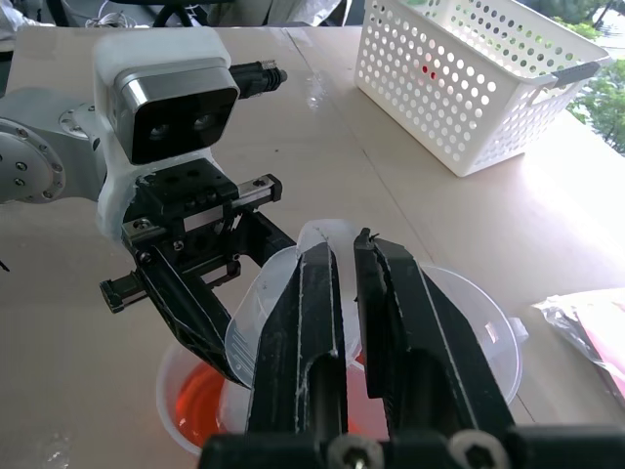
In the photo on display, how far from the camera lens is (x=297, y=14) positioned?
3.452 ft

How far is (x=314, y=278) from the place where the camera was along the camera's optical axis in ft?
0.247

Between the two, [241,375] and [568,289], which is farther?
[568,289]

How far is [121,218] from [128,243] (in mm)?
28

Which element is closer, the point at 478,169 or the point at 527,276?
the point at 527,276

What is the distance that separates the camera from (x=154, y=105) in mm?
126

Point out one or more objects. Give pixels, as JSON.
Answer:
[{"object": "taller clear plastic cup", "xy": [495, 344]}]

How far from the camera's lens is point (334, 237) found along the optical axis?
10.3 cm

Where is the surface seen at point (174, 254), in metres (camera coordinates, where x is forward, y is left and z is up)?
(0.167, 0.058, -0.009)

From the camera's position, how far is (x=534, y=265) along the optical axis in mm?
374

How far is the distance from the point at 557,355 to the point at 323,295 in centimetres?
33.0

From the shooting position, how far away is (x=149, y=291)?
0.156 meters

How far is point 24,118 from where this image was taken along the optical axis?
7.85 inches

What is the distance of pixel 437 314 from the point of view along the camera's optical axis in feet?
0.218

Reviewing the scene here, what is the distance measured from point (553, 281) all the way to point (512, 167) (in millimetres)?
162

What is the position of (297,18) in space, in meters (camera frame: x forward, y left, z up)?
(1.061, 0.028, 0.604)

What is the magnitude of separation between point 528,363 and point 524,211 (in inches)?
7.27

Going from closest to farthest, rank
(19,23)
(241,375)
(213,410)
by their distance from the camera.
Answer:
(241,375), (213,410), (19,23)
